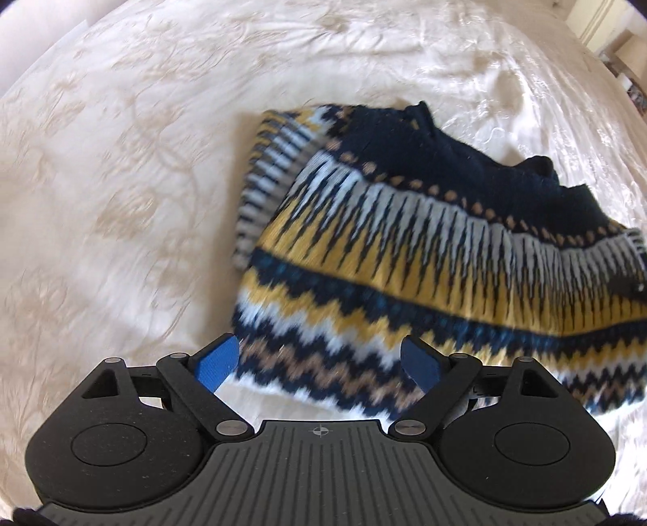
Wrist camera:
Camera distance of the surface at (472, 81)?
32.1cm.
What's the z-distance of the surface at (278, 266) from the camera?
Looks like 19.5cm.
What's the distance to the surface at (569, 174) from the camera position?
Approximately 28.6cm.
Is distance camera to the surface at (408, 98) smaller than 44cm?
Yes
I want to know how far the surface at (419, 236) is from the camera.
21.3cm, roughly.
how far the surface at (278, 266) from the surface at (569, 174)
It's about 40.0cm.
